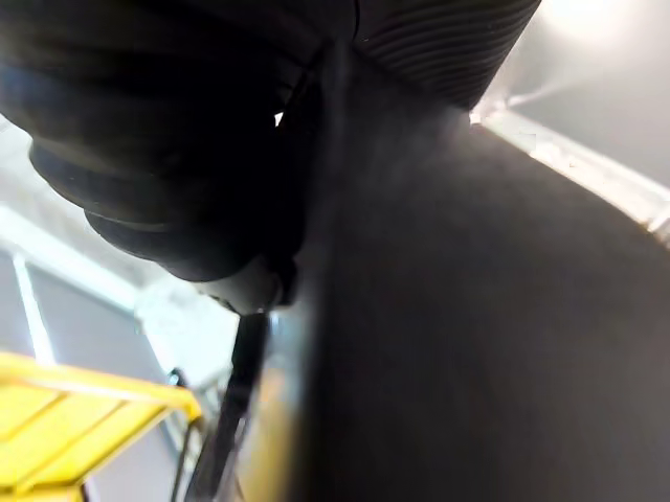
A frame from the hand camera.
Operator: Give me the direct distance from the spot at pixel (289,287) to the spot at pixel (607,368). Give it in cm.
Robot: 7.0cm.
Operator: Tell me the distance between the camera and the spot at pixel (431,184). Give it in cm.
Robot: 7.8cm.
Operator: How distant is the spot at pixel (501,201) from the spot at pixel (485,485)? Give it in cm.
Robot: 6.2cm.
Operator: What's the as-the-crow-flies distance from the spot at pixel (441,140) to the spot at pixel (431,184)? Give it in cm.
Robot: 1.7cm.
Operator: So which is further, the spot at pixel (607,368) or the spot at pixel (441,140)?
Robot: The spot at pixel (441,140).
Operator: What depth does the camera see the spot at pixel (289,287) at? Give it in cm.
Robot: 7.3cm.
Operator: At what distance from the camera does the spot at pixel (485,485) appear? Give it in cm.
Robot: 4.9cm.
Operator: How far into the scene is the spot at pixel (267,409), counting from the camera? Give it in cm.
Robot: 6.3cm.
